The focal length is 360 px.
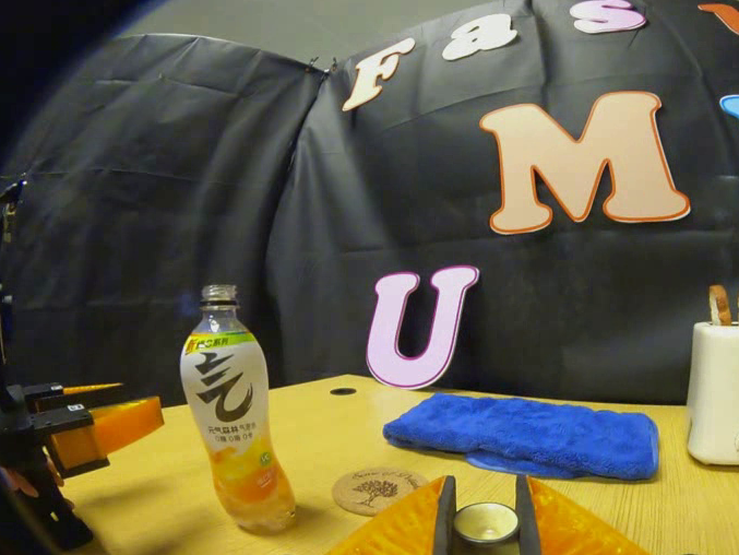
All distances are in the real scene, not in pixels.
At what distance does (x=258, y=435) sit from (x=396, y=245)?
2.433 feet

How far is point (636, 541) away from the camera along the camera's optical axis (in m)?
0.130

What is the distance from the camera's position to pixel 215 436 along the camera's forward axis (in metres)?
0.232

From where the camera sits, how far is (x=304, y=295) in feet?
3.591

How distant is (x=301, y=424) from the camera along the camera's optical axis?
0.543 m

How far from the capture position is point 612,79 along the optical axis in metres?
0.507

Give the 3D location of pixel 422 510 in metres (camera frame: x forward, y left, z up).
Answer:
(0.100, -0.012, -0.094)

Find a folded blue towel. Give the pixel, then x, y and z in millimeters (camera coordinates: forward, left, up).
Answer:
(523,434), at (337, -170, -207)

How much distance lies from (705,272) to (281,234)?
1.162m

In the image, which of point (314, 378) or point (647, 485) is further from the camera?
point (314, 378)

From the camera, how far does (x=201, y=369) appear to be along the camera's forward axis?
0.237 meters

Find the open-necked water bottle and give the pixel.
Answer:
(236, 411)

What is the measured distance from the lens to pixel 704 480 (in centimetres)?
16.7

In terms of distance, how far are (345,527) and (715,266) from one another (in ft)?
2.274

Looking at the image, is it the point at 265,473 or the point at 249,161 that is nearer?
the point at 265,473

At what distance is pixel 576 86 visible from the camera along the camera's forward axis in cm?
56.7

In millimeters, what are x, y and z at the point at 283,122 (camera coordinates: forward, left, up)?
(1225, 382, 671)

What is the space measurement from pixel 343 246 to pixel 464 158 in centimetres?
46.5

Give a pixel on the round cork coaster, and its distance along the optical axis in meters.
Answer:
(380, 489), 0.290 meters
